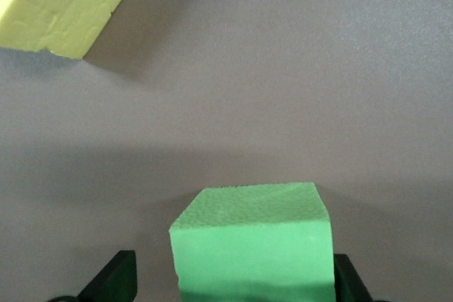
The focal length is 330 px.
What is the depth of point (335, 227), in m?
0.177
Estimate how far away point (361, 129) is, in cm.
16.9
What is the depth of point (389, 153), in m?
0.170
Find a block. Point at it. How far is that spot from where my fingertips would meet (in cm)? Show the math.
Where the fingertips would meet: pixel (233, 269), depth ≈ 16.4 cm
Block: pixel (253, 245), depth ≈ 11.6 cm
Ahead = object depth - fingertip depth = 11.6 - 16.4 = -4.8 cm
Right of the fingertips ≈ 1.0 cm
Down from the fingertips ≈ -2.7 cm
Distance = √(ahead² + right² + down²) = √((-4.8)² + 1.0² + (-2.7)²) = 5.6 cm
